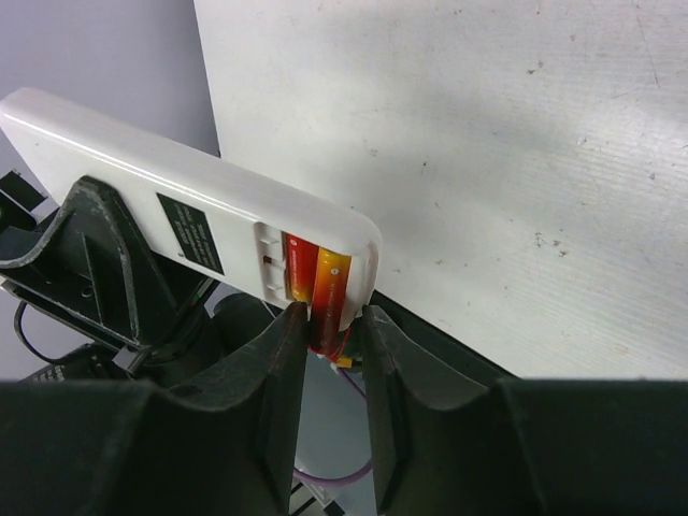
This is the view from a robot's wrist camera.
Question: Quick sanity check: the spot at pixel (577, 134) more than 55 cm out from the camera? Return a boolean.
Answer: false

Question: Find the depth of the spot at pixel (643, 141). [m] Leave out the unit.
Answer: 0.207

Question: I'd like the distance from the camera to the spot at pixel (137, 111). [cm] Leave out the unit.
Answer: 54.8

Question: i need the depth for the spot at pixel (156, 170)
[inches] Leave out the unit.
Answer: 4.8

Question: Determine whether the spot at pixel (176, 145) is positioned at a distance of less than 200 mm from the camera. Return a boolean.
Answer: true

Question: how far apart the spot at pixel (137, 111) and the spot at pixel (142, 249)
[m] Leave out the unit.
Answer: 0.472

